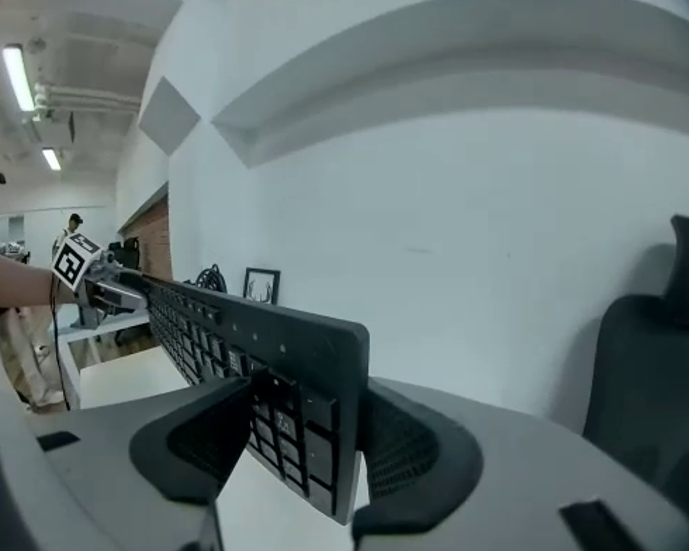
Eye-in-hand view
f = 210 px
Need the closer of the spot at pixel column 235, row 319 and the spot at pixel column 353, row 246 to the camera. spot at pixel column 235, row 319
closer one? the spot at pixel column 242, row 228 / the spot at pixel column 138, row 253 spot at pixel column 242, row 228
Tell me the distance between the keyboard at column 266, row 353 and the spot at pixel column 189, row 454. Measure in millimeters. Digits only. 58
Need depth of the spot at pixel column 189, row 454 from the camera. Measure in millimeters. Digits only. 52
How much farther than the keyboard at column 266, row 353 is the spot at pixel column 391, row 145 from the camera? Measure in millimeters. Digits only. 346
